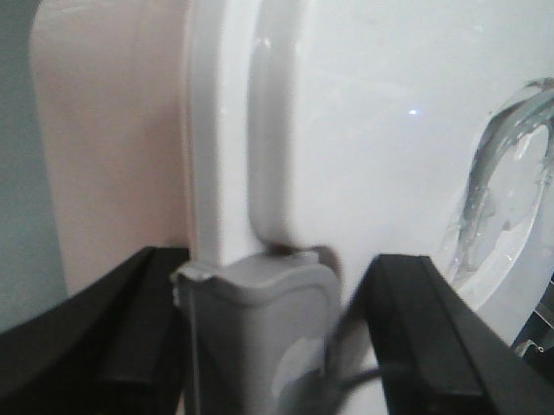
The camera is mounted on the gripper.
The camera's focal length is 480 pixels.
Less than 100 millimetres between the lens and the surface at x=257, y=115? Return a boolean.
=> True
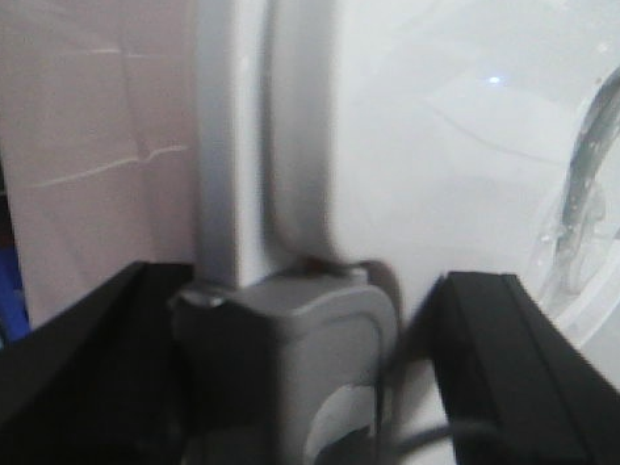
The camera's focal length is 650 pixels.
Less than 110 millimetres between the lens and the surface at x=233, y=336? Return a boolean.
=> True
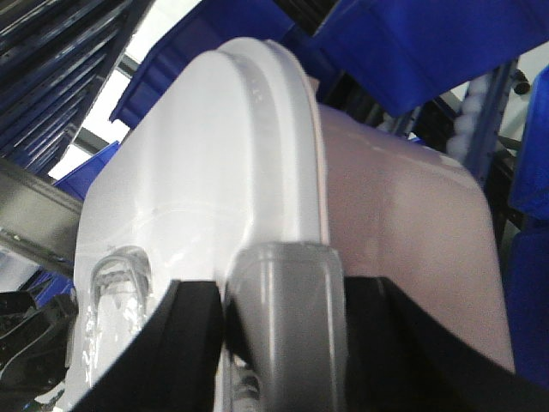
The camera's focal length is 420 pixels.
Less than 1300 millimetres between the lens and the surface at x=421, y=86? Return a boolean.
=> True
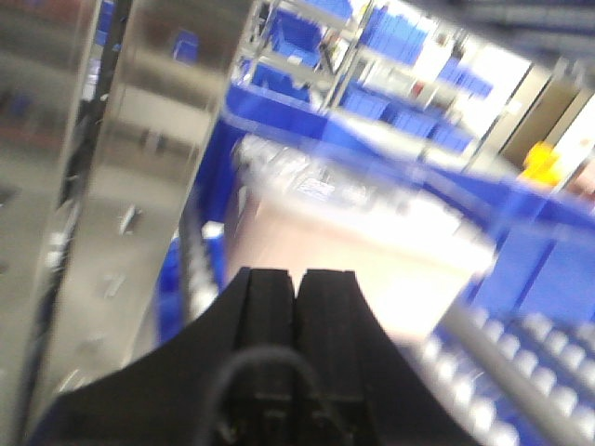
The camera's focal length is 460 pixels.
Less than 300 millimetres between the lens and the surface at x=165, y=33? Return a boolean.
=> True
